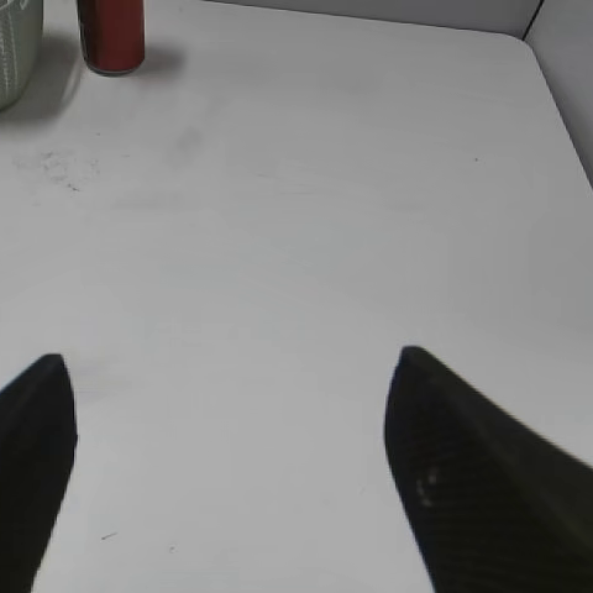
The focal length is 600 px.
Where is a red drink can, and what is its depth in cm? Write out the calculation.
Pixel: (110, 24)
Opposite edges: (80, 37), (143, 37)
Size in pixels = 143 - 80 = 63 px
Physical size ≈ 5.3 cm
Depth = focal length × physical size / size in pixels = 600 × 5.3 / 63 = 50.5 cm
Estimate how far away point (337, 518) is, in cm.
30.6
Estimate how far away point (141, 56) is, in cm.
53.8
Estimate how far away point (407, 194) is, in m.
0.461
